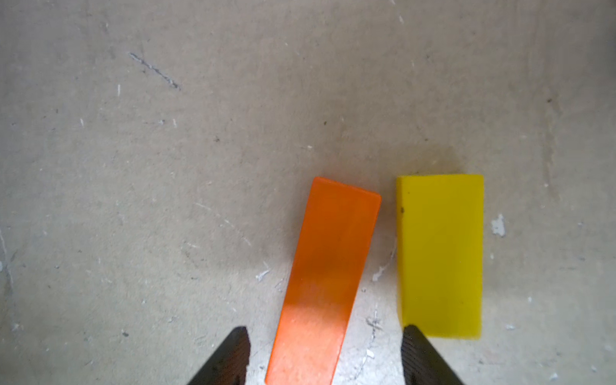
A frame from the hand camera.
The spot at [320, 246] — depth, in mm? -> About 107mm
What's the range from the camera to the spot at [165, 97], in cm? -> About 13.1cm
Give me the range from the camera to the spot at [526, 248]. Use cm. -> About 10.4cm
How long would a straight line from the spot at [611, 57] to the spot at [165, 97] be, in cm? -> About 19.2cm
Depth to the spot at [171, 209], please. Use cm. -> About 13.4cm
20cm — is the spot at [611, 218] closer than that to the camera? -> Yes
